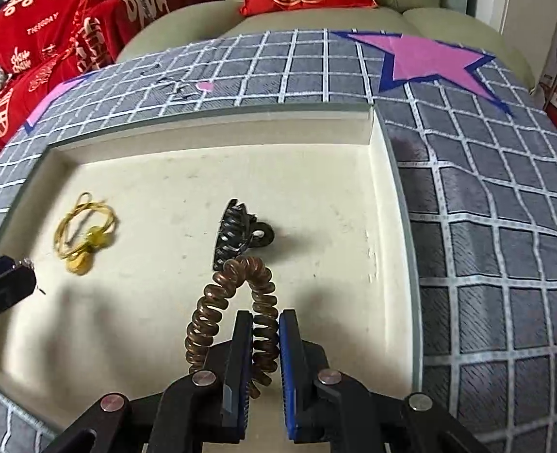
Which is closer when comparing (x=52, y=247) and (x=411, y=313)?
(x=411, y=313)

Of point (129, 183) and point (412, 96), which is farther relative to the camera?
point (412, 96)

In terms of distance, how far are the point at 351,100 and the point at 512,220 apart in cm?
16.1

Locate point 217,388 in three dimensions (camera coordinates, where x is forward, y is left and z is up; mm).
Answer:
(69, 16, -42)

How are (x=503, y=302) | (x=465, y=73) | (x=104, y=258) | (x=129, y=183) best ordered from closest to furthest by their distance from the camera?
(x=503, y=302) < (x=104, y=258) < (x=129, y=183) < (x=465, y=73)

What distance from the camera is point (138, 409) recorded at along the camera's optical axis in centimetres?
6.0

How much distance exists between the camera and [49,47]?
104.3 cm

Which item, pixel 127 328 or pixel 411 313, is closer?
pixel 411 313

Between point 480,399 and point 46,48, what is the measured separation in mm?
1977

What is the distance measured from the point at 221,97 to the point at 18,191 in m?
0.21

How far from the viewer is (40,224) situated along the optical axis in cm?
20.0

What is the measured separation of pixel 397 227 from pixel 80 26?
101.9cm

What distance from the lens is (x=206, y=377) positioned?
0.07m

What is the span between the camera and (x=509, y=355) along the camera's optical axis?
0.11 meters

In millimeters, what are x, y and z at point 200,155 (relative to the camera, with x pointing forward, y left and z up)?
(214, 58, 53)

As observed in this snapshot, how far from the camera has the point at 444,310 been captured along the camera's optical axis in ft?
0.44

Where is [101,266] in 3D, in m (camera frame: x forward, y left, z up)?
(0.169, 0.115, -0.025)

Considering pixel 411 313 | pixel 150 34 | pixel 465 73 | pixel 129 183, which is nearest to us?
pixel 411 313

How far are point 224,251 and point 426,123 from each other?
19.0cm

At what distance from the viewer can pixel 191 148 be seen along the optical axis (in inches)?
8.59

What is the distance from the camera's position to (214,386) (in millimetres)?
68

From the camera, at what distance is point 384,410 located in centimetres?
6.4

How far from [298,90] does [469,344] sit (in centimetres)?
23.8
